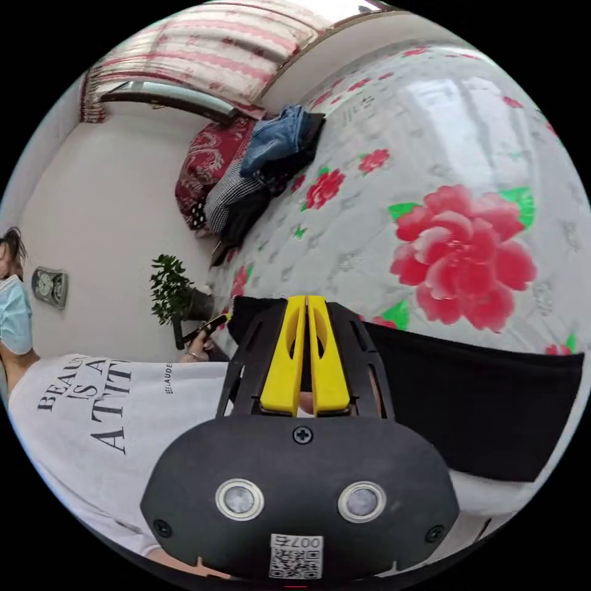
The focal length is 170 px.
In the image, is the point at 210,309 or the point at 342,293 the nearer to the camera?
the point at 342,293

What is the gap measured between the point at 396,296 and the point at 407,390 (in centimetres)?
18.4

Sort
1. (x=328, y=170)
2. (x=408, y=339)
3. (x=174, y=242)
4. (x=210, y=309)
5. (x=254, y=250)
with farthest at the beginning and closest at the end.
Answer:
(x=174, y=242), (x=210, y=309), (x=254, y=250), (x=328, y=170), (x=408, y=339)

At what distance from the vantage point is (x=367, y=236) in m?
0.403

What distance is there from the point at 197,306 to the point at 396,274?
57.86 inches

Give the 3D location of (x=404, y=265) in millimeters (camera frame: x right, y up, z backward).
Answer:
(224, 77, -314)

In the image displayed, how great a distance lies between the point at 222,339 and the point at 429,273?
122.8cm

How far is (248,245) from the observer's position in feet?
3.731

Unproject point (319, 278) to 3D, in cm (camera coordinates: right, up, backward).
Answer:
(6.9, 7.1, -51.8)

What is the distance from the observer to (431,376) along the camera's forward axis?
22.9 centimetres

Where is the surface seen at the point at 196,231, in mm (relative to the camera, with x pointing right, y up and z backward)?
(-1211, 846, -1786)

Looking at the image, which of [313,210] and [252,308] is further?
[252,308]

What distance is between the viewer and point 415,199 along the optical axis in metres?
0.305

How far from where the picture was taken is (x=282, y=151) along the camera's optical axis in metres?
0.674

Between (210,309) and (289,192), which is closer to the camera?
(289,192)

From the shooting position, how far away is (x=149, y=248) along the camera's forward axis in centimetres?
152.0

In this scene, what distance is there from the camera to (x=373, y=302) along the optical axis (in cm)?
35.9

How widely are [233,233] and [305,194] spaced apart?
28.49 inches

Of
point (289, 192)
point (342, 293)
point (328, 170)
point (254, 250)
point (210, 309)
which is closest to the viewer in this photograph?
point (342, 293)

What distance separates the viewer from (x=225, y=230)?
119.1 centimetres

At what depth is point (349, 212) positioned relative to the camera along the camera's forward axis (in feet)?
1.540

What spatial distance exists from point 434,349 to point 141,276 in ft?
7.726

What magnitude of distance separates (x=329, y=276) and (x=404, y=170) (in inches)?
14.80
